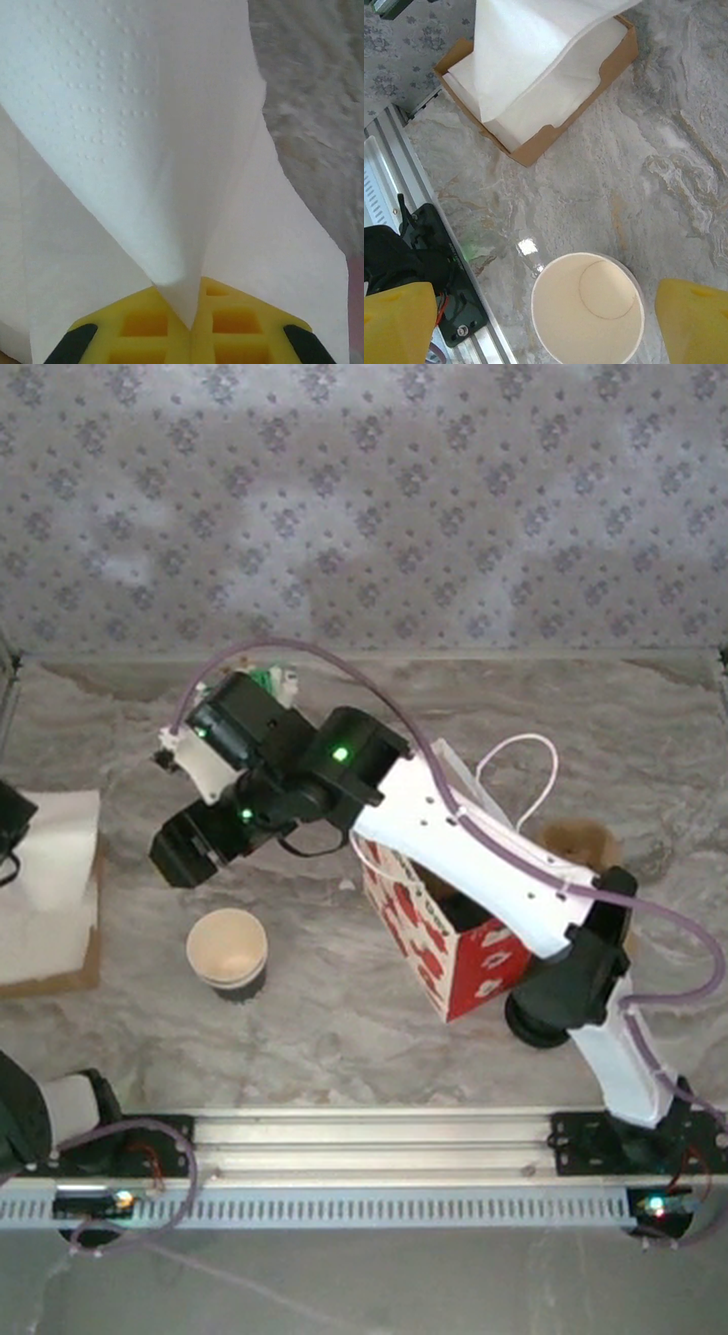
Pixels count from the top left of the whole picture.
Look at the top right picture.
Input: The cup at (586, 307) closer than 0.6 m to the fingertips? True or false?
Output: True
